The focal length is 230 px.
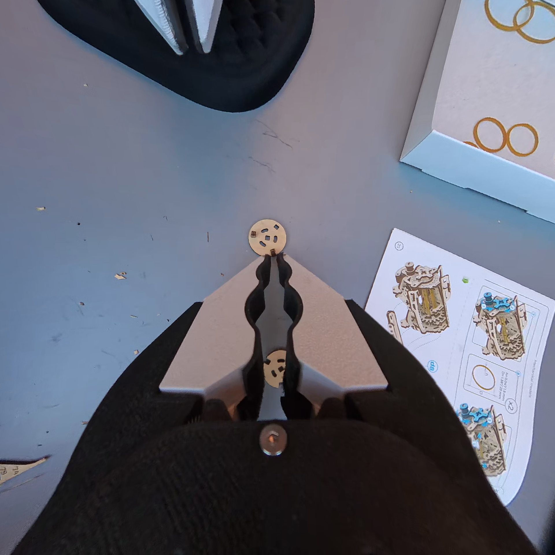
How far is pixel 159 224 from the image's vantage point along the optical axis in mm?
156

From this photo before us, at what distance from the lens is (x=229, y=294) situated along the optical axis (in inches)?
3.96

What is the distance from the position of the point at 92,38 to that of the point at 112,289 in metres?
0.166

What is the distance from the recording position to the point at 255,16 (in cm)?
15.4

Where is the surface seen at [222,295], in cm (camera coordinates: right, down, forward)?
(-2.4, 0.8, 10.0)

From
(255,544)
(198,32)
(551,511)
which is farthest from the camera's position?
(551,511)

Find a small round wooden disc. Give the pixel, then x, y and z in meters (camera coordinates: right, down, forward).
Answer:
(267, 237), at (-0.007, -0.028, 0.163)

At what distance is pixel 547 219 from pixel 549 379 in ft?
0.404

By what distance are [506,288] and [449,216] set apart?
0.229ft

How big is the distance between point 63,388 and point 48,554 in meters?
0.144

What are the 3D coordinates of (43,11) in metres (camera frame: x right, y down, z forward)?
(-0.159, -0.180, 0.158)

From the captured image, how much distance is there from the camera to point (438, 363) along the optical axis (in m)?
0.165

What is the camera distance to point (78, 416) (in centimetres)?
14.2

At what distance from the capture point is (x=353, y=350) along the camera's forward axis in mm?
75

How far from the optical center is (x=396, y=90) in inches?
7.11

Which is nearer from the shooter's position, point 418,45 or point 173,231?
point 173,231

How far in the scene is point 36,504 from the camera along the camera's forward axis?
0.137 m

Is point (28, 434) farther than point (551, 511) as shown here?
No
